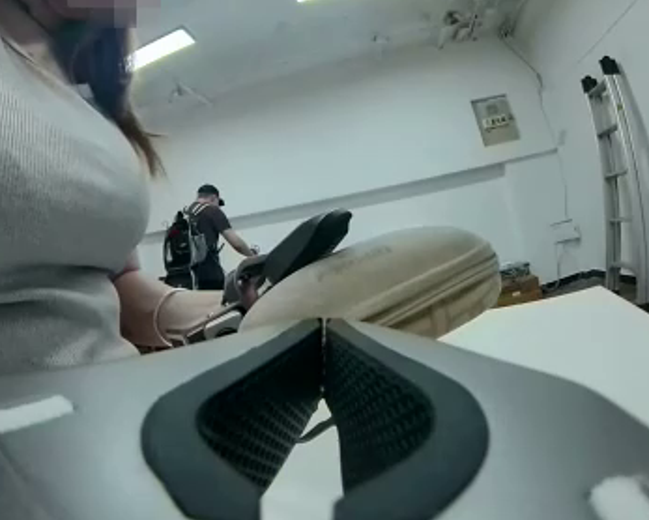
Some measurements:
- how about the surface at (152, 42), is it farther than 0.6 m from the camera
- yes
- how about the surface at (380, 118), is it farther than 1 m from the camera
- yes
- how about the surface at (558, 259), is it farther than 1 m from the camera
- yes
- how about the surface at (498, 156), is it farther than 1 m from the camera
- yes
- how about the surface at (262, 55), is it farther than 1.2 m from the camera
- yes
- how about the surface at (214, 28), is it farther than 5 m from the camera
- no
